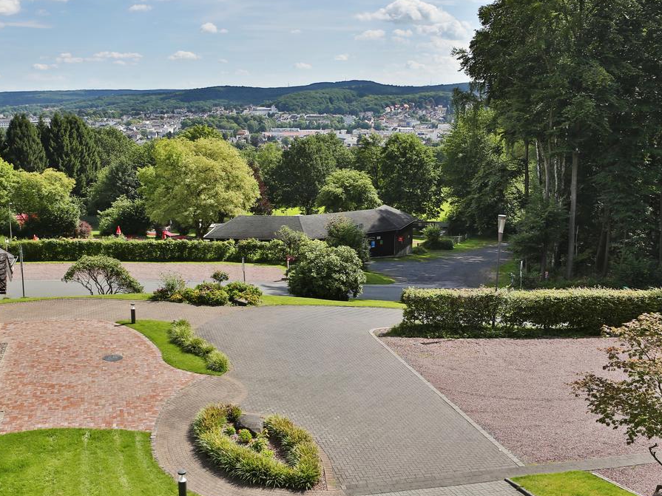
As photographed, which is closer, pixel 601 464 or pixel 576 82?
pixel 601 464

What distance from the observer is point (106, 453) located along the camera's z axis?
12846mm

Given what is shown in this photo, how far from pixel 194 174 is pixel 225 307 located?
1022 inches

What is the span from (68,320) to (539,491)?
1809 cm

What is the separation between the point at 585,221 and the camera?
3855 centimetres

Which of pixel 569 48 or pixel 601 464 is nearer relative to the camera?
pixel 601 464

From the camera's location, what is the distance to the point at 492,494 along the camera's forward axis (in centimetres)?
1234

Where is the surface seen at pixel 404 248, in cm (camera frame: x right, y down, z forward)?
(631, 0, 5289)

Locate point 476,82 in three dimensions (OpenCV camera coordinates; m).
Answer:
(9.26, -10.57, 39.10)

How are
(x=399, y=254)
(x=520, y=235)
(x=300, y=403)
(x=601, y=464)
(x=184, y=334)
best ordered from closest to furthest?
(x=601, y=464) < (x=300, y=403) < (x=184, y=334) < (x=520, y=235) < (x=399, y=254)

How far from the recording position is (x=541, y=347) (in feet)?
72.4

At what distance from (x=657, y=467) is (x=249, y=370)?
1104 cm

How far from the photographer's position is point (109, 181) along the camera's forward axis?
67.4 metres

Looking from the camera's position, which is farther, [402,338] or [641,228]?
[641,228]

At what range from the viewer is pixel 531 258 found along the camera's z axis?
3832cm

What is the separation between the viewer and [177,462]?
12.9 metres

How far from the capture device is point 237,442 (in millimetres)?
13915

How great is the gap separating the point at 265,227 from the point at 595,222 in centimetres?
2334

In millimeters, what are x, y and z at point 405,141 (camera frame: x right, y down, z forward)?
(8222, -11808, 67553)

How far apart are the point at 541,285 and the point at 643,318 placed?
83.0 feet

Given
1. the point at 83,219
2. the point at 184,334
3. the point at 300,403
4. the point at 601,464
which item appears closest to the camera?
the point at 601,464

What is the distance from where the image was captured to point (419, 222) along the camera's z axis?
68.3 meters

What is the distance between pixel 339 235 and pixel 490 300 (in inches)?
791
